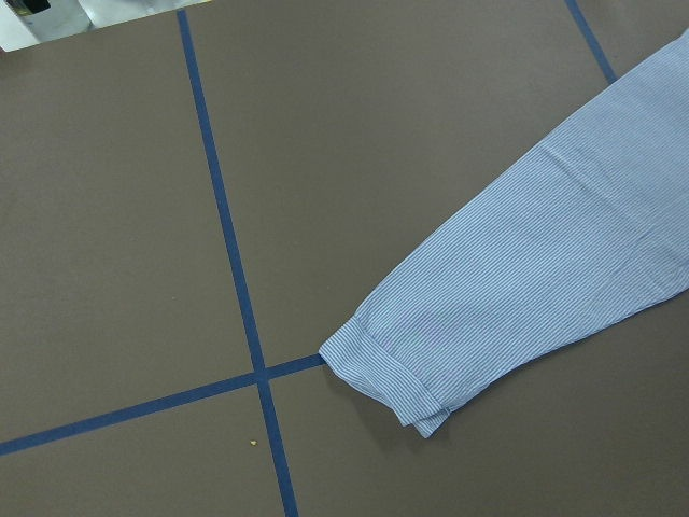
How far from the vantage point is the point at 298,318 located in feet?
1.434

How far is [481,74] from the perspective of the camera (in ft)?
1.652

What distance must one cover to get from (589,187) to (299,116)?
283 mm

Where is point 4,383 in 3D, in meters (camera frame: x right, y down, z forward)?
(-0.292, 0.105, 0.428)

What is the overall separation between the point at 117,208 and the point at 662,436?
51.1cm

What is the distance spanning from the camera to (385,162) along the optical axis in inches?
18.84

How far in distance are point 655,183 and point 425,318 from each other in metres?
0.252

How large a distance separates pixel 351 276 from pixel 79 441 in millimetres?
265

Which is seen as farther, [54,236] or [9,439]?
[54,236]

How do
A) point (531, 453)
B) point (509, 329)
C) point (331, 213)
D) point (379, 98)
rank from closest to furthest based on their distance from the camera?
point (531, 453) < point (509, 329) < point (331, 213) < point (379, 98)

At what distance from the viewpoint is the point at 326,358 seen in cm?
42.0

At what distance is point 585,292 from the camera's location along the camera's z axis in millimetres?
433

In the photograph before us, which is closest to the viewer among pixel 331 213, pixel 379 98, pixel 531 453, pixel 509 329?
pixel 531 453

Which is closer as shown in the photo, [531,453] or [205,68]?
[531,453]

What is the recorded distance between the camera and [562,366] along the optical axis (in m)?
0.419

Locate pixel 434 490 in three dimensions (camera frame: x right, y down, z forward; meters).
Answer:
(0.070, 0.180, 0.394)

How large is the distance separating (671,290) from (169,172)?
18.40 inches

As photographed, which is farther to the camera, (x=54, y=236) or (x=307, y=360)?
(x=54, y=236)

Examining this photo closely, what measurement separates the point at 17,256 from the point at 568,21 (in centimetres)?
59.2

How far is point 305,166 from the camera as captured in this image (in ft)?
1.573

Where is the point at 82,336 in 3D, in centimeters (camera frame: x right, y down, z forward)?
(-23.0, 6.6, 43.8)

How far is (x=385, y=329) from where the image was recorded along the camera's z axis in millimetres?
427

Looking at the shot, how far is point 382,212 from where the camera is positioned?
18.26 inches
